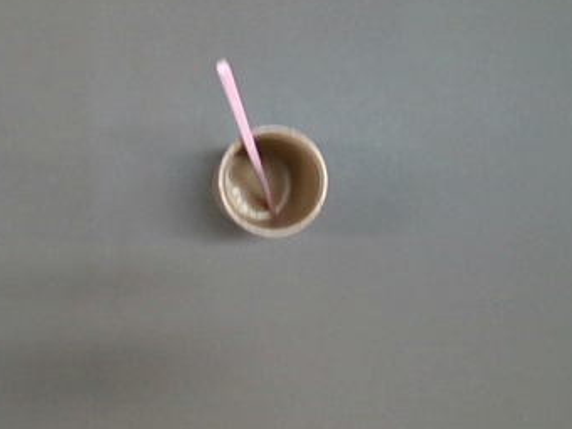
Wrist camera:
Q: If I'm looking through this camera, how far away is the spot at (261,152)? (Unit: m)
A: 0.542 m
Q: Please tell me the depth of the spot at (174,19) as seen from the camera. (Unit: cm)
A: 58.9 cm
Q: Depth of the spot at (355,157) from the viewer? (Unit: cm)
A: 61.8 cm
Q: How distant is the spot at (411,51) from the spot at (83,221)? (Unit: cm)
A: 34.0 cm
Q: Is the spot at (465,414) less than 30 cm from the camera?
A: No
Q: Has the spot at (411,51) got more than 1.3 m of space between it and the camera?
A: No
